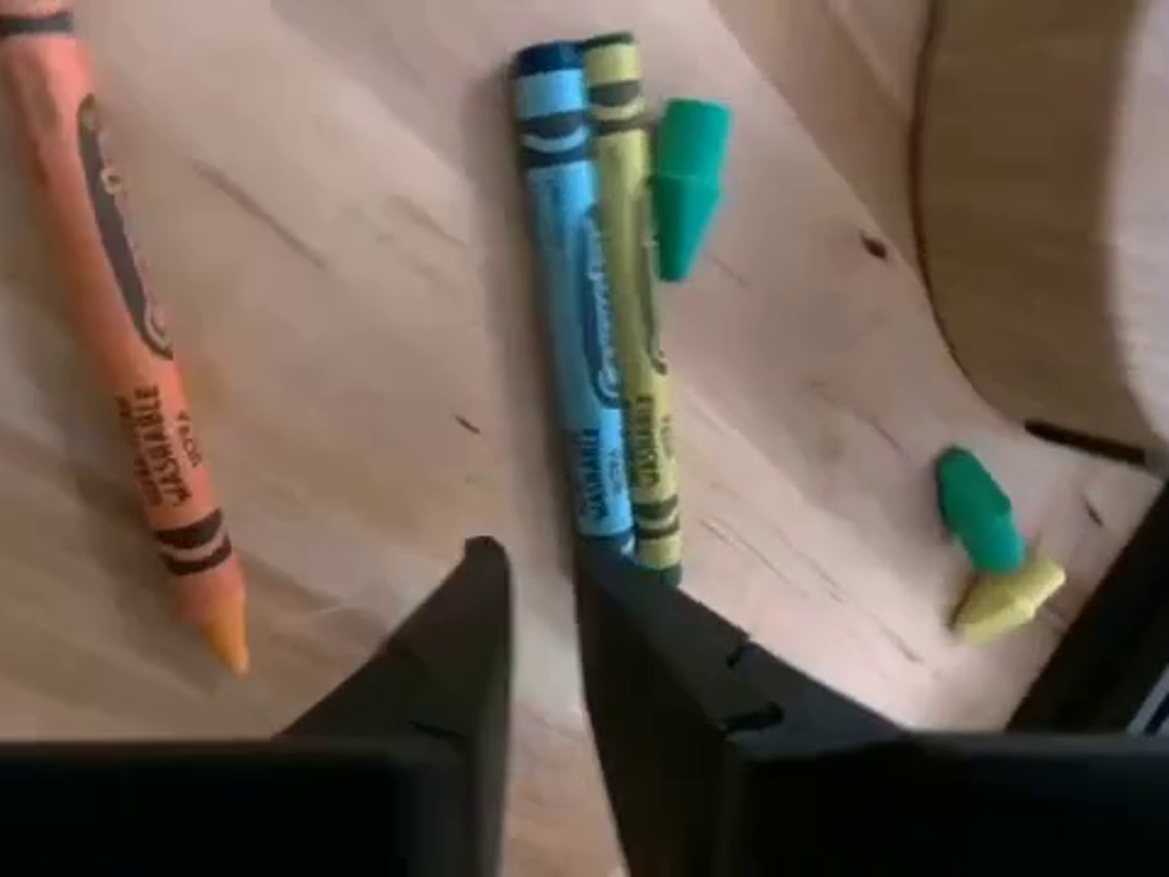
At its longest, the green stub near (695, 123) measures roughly 25 mm.
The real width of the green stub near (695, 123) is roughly 10 mm.
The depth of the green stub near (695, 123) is 110 mm.
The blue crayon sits 101 mm from the camera.
